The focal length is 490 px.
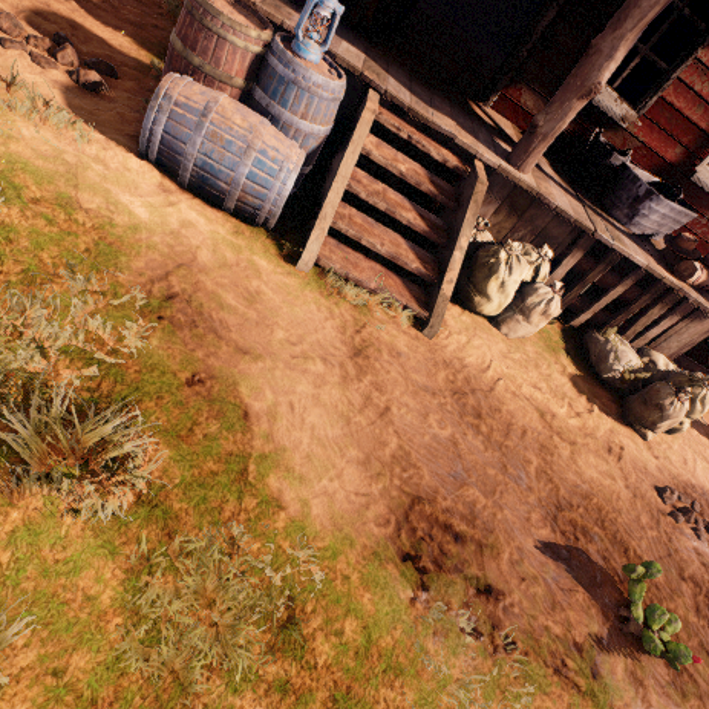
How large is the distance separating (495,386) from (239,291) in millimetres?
2304

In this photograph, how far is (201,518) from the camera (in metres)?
2.18

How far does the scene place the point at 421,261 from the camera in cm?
432

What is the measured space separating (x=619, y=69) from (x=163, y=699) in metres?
13.7

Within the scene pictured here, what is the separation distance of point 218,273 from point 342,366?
3.24 feet

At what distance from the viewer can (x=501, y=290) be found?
4.78m

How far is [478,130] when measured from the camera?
5.32 meters

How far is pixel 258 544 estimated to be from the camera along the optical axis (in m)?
2.24

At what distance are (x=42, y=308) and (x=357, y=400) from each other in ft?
5.97

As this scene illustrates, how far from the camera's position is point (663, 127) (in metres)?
6.47

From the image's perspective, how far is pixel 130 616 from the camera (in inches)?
72.8

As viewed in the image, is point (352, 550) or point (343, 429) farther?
point (343, 429)

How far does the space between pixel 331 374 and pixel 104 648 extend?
1.91m

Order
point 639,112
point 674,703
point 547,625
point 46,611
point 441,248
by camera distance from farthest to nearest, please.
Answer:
1. point 639,112
2. point 441,248
3. point 674,703
4. point 547,625
5. point 46,611

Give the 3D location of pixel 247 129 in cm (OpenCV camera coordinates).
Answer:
(-73, -149, 342)

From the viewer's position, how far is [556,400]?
469cm

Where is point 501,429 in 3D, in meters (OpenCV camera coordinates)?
(1.14, 0.61, 3.88)

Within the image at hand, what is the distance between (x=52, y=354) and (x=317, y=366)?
148 cm

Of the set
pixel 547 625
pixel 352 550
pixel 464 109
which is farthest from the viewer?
pixel 464 109

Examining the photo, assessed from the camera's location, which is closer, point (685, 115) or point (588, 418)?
point (588, 418)

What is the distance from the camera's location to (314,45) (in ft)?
12.7

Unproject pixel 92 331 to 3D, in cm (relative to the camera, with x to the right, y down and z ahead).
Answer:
(-134, -11, 243)

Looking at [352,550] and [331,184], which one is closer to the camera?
[352,550]
